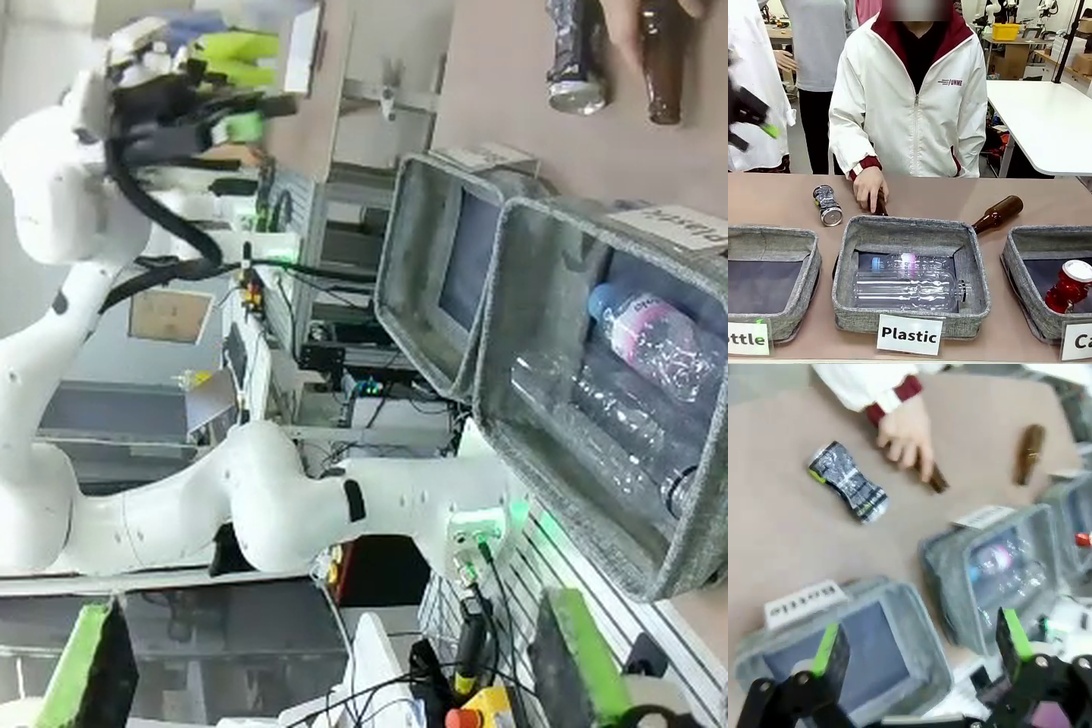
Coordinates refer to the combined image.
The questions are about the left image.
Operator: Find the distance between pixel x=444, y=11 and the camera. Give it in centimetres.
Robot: 232.3 cm
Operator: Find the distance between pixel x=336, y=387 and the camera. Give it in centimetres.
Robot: 261.7 cm
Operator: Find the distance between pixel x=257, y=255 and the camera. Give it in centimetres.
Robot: 244.6 cm
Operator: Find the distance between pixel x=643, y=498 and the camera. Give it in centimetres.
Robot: 55.8 cm
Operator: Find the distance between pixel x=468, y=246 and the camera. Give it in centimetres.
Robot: 92.9 cm
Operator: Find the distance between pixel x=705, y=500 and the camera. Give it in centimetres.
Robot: 42.8 cm
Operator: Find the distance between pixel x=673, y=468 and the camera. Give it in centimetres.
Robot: 53.5 cm
